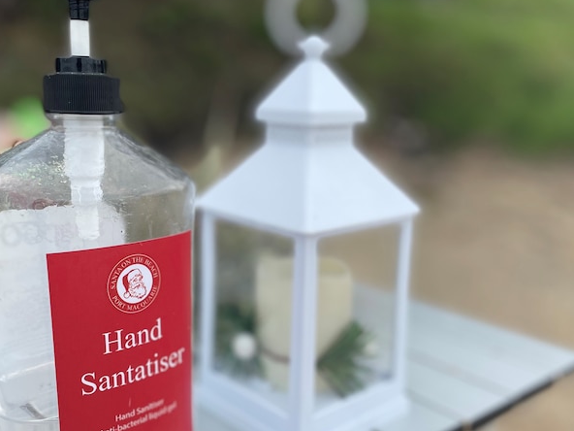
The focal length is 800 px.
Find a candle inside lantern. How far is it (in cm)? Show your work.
Pixel: (283, 307)
Opposite edges: (265, 376), (327, 257)
Apparent size = sqrt((327 - 265)**2 + (376 - 257)**2) = 134 px
True size ~ 6.7 cm
Distance from the camera = focal length * true size / apparent size = 800 * 6.7 / 134 = 40.0 cm
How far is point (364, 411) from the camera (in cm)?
40.7
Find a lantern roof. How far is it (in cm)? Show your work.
Pixel: (308, 163)
Opposite edges: (299, 233), (326, 45)
Apparent size = sqrt((326 - 299)**2 + (233 - 45)**2) = 190 px
True size ~ 8.8 cm
Distance from the camera = focal length * true size / apparent size = 800 * 8.8 / 190 = 37.1 cm
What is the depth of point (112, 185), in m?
0.321
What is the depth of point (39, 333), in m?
0.316
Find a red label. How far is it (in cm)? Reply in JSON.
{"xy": [121, 364], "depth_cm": 32.9}
